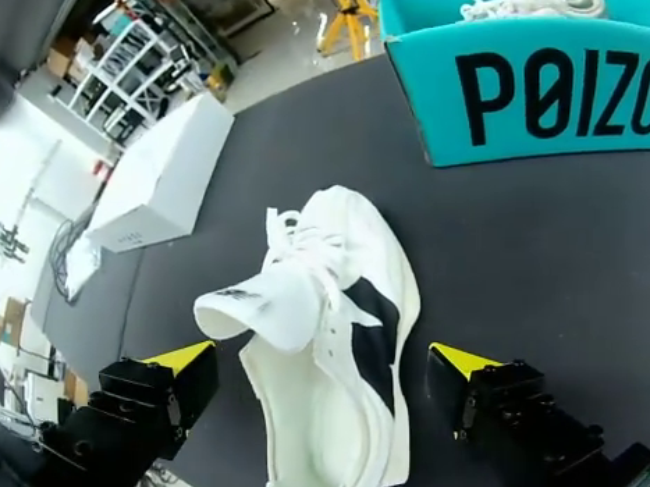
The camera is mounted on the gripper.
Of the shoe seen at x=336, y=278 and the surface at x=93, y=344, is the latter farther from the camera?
Yes.
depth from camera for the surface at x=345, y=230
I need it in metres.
0.243 metres.
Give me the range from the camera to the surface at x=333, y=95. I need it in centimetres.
45.2 centimetres.
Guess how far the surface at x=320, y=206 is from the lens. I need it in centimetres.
26.4 centimetres.
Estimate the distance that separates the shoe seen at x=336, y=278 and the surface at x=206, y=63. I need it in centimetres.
362.5 centimetres.
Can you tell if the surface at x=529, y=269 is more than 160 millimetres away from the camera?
Yes.
